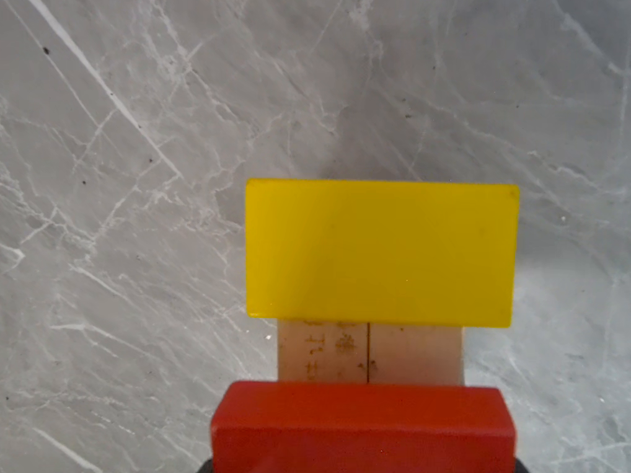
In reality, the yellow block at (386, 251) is 2.9 cm wide.
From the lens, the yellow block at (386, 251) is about 9.2 cm away.
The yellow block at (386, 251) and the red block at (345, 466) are 4.2 cm apart.
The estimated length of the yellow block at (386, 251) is 5.9 cm.
